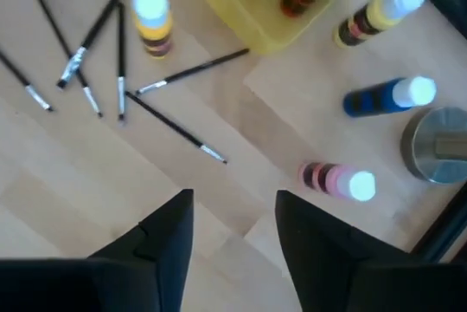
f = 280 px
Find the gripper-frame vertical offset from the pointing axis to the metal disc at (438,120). Down by 3 cm.
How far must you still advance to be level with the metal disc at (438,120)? 24 cm.
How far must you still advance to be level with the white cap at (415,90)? 16 cm.
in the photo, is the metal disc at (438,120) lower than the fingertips No.
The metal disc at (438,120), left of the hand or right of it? Right.
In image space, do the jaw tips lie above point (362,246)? Yes.
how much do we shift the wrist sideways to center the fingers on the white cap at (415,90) Right by 17 cm.
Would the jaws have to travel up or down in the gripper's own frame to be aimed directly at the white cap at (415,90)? Up.
